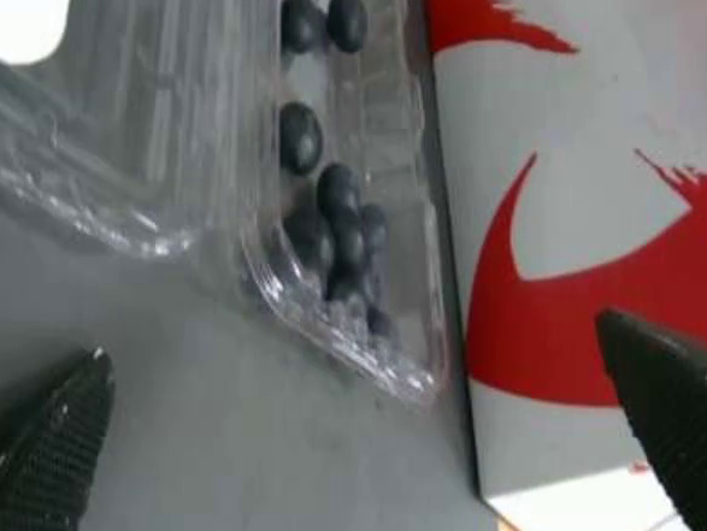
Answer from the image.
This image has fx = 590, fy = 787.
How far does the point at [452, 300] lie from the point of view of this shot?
0.330 m.
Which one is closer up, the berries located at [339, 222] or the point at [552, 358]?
The berries located at [339, 222].
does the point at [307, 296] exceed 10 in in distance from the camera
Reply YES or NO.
NO.
